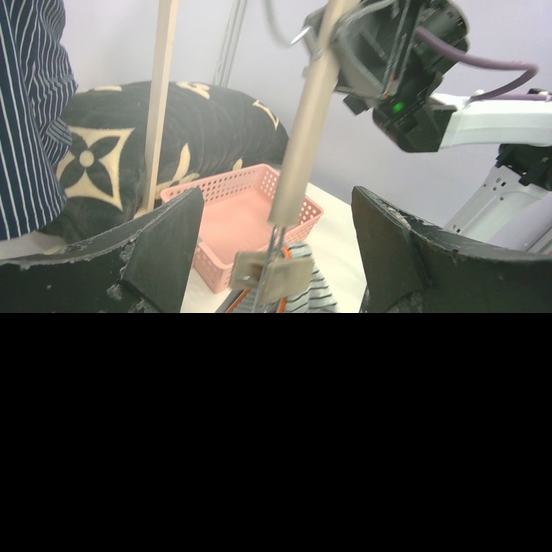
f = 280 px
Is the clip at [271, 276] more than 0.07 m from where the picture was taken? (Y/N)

Y.

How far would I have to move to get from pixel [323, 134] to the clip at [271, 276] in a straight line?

roughly 0.759 m

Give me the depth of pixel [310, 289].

0.181 m.

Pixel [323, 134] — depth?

I'd say 0.884 m.

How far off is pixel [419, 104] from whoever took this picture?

Roughly 0.311 m.

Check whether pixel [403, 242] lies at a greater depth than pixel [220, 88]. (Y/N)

N.

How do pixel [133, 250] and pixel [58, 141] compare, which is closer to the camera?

Pixel [133, 250] is the nearer one.

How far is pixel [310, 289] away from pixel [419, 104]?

They're about 0.236 m apart.

